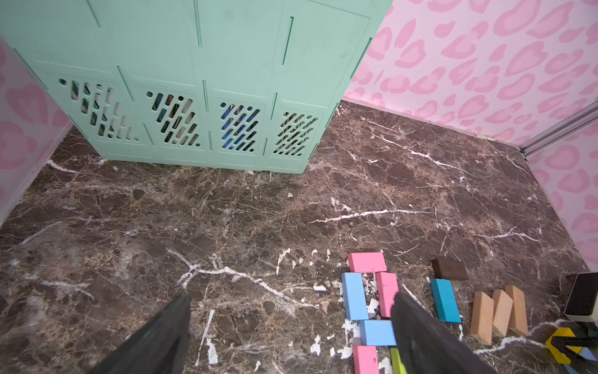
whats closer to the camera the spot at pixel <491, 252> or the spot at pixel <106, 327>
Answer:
the spot at pixel <106, 327>
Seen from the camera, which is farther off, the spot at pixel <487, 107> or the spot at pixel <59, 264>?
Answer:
the spot at pixel <487, 107>
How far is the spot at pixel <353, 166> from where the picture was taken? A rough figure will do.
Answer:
0.45m
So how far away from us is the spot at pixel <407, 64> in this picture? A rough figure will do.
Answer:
0.50m
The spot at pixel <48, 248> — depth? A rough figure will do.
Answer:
0.26m
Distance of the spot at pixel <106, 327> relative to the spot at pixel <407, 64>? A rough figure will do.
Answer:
0.70m
